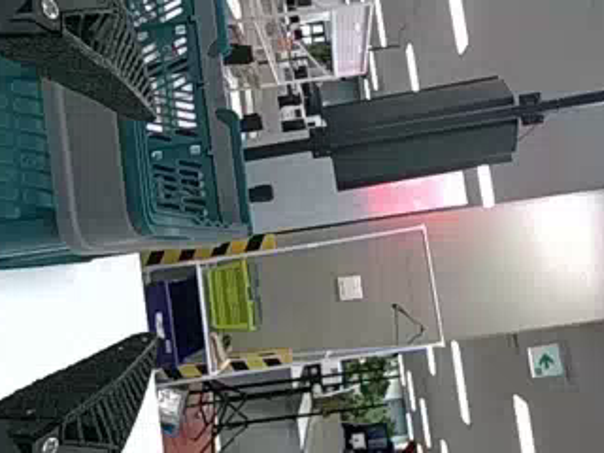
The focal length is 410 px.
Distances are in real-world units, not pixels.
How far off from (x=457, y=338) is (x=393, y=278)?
0.456 meters

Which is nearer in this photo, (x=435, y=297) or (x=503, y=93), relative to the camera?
(x=503, y=93)

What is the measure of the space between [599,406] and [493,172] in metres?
1.907

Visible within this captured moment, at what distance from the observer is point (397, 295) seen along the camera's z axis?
216.2cm

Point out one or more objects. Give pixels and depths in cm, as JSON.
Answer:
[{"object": "crate", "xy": [93, 170], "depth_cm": 26.3}]

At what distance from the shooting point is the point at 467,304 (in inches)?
83.16

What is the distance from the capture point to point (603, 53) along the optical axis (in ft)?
7.125

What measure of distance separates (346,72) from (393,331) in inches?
59.82

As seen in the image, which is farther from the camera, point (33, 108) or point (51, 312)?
point (51, 312)

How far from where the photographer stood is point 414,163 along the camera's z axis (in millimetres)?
1558

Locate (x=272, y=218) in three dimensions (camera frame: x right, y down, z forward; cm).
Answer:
(-15.9, -4.7, 229.8)

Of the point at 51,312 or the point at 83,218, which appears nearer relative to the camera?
the point at 83,218

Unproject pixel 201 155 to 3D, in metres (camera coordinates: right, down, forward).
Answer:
(-0.137, -0.096, 0.565)

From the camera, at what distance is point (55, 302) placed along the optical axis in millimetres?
546

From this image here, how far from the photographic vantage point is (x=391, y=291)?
216.7cm

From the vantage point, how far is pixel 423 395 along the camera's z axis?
16.293 feet

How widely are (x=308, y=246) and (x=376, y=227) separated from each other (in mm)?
465

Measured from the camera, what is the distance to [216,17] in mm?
571
